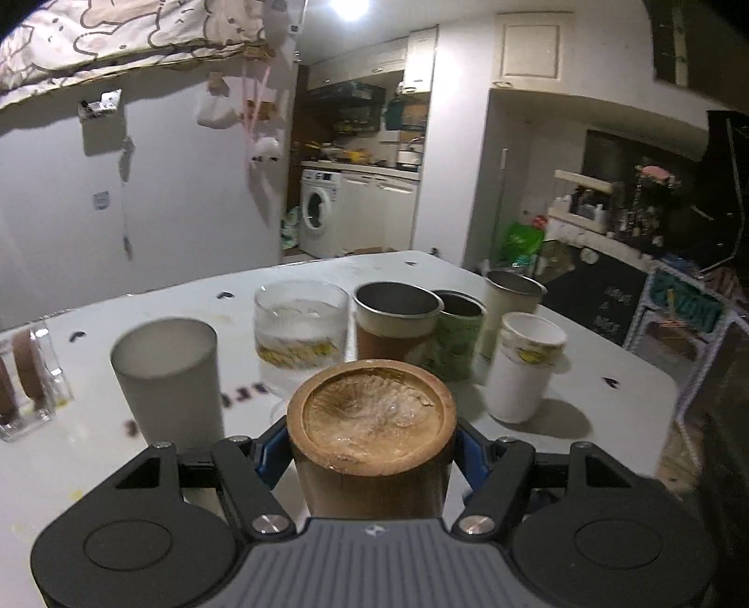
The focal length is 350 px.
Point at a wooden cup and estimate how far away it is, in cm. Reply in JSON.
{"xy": [407, 486], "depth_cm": 10.6}
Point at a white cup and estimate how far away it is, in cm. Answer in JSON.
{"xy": [532, 345], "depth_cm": 28.1}
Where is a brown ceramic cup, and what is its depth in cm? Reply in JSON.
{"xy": [383, 338], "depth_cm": 30.4}
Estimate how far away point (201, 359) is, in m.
0.192
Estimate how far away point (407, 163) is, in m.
2.123
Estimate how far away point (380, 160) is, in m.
2.860
